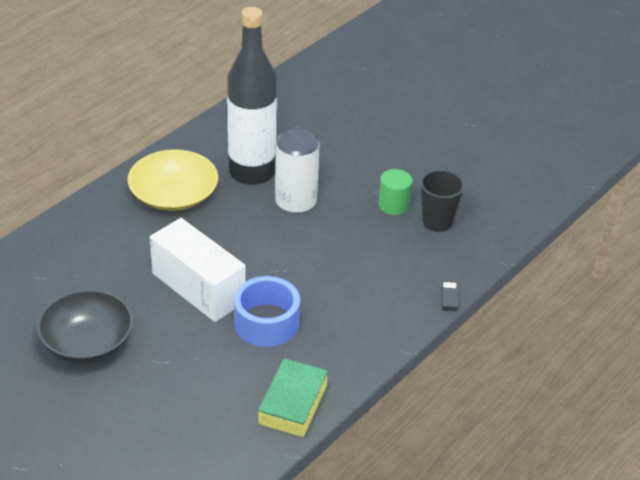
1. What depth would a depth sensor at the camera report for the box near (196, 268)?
1.81 meters.
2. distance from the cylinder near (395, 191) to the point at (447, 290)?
0.20 meters.
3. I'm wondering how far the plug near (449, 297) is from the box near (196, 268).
0.37 meters.
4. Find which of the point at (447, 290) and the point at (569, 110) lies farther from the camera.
The point at (569, 110).
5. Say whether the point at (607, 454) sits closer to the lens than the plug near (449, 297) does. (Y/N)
N.
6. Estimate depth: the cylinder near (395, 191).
2.00 meters.
